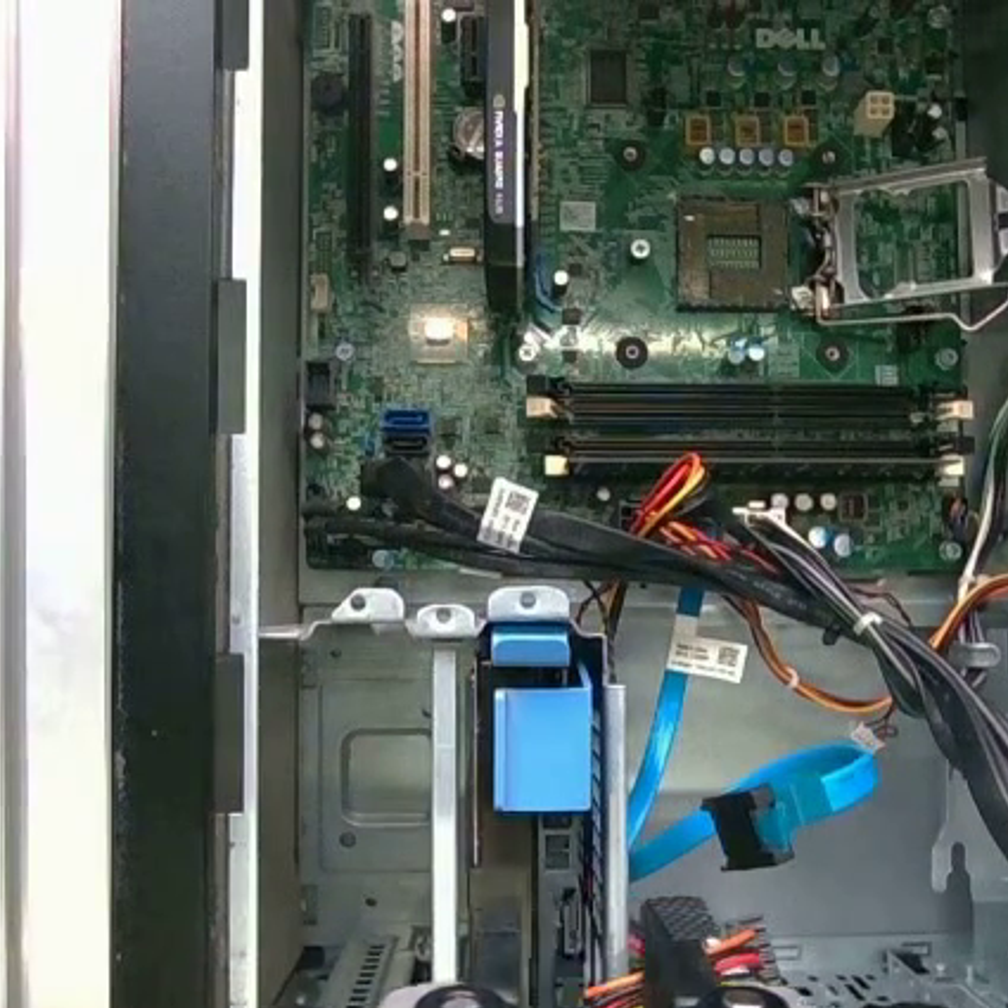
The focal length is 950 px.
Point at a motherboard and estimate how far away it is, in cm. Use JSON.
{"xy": [570, 212], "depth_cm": 35.0}
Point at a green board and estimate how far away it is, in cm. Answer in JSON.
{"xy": [629, 72], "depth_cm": 35.3}
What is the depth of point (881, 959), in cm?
35.3
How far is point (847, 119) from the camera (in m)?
0.353
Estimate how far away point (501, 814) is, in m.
0.206
